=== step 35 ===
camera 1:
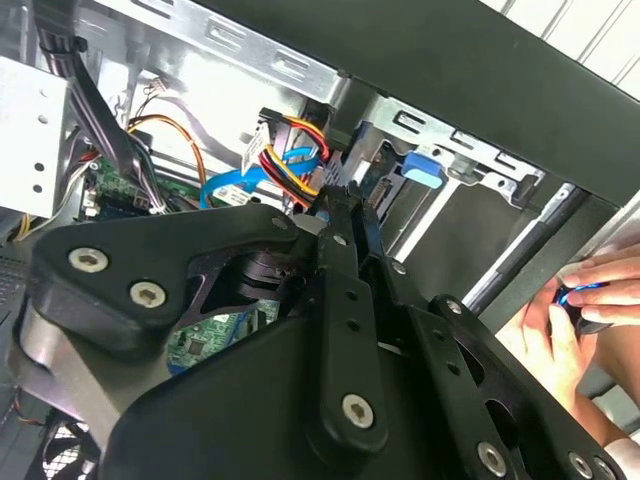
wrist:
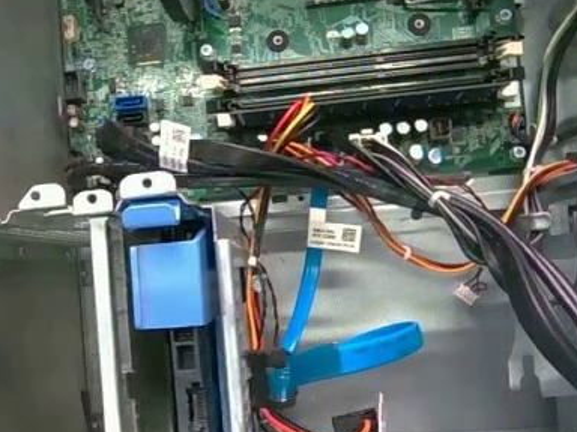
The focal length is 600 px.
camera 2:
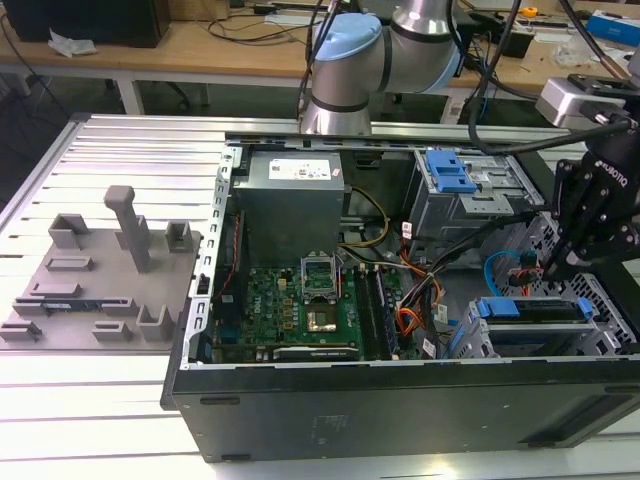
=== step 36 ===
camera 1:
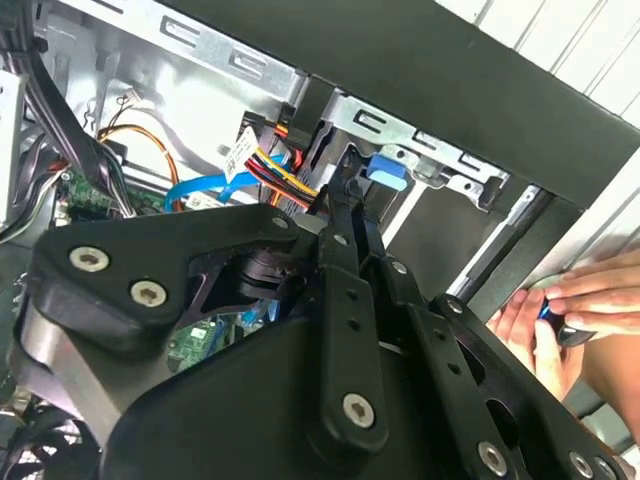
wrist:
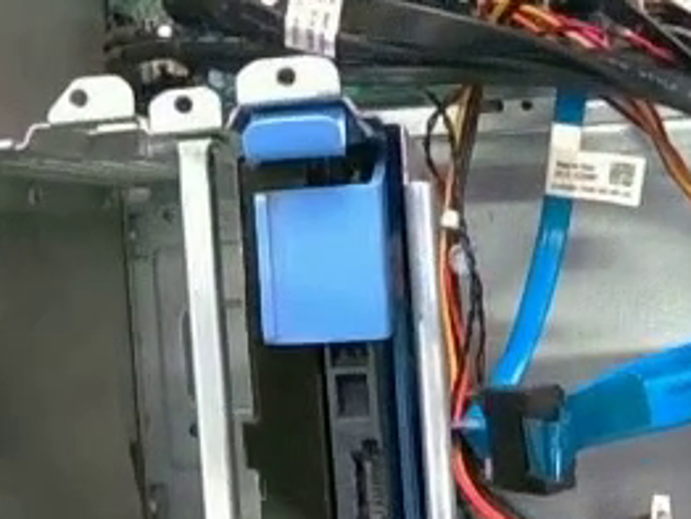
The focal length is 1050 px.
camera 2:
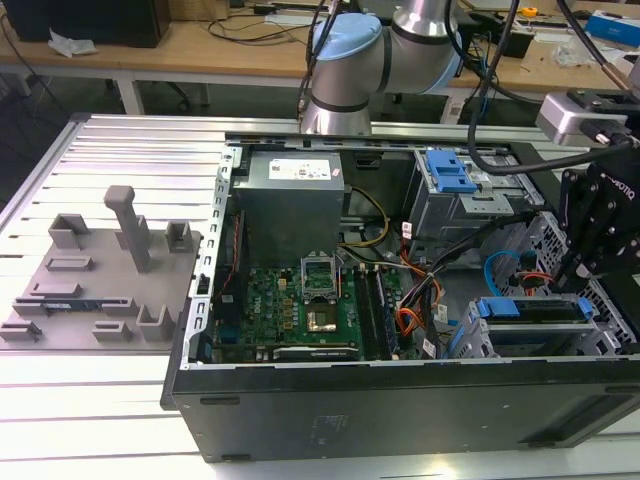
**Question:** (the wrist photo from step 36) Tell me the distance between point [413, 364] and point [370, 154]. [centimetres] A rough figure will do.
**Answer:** 4 cm

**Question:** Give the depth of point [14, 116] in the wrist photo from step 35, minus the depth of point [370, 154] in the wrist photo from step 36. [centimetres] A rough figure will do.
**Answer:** 6 cm

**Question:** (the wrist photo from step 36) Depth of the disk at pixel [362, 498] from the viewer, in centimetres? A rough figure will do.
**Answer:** 18 cm

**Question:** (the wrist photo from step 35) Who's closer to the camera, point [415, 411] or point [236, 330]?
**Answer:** point [236, 330]

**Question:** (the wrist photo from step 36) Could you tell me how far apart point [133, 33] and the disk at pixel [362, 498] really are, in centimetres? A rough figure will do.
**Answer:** 16 cm

